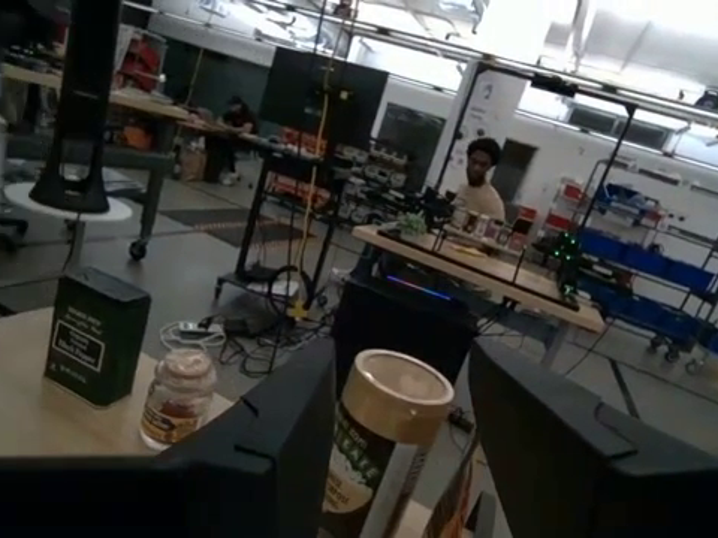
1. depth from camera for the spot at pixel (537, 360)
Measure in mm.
2680mm from the camera.
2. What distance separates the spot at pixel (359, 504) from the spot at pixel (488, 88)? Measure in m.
My estimate is 3.087m.
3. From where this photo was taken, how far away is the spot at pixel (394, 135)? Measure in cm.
Its depth is about 529.0cm.
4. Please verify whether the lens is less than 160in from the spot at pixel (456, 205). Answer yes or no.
yes
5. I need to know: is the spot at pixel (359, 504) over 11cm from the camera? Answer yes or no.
yes
